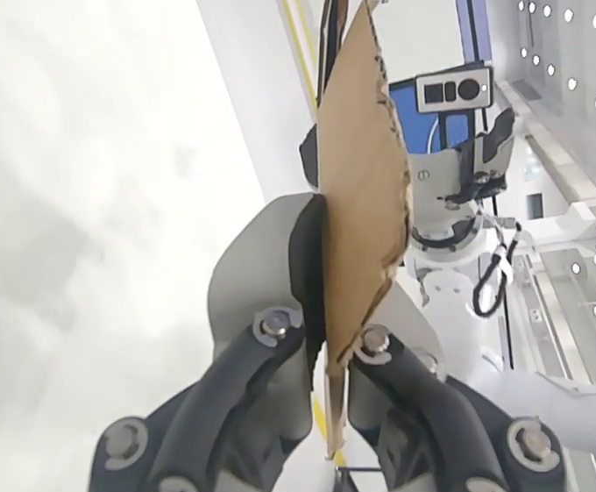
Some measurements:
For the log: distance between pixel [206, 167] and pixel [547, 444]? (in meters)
0.538 m.

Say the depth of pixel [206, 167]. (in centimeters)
56.2 cm.

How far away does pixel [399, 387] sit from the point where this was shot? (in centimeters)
8.1 cm.

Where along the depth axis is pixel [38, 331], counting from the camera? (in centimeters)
32.4 cm.

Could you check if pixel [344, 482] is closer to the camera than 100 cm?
No.

